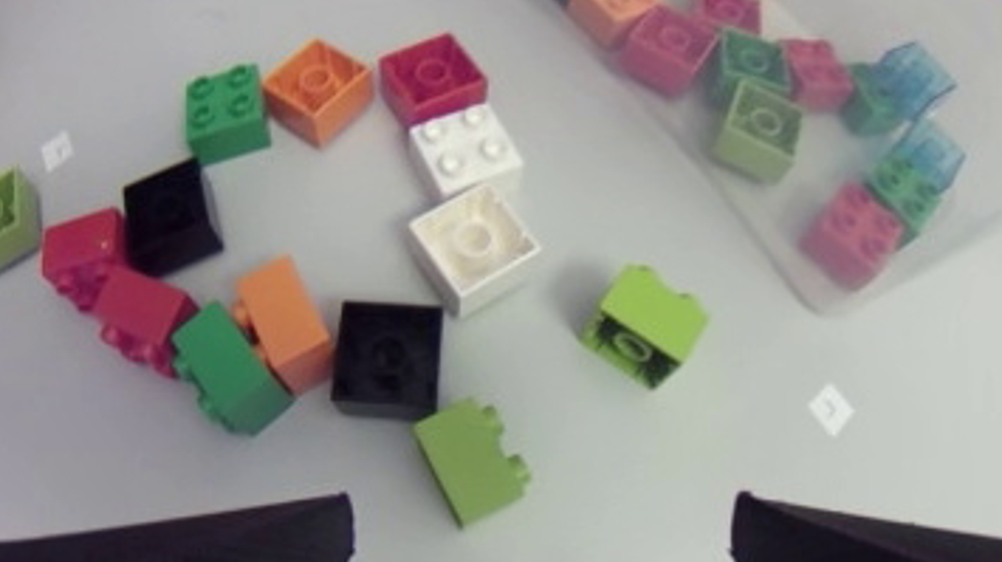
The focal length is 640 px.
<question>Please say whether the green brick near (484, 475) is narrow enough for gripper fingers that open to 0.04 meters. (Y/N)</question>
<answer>Y</answer>
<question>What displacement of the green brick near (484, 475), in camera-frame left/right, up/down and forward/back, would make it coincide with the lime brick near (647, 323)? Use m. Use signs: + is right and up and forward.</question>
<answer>(0.047, 0.042, 0.022)</answer>
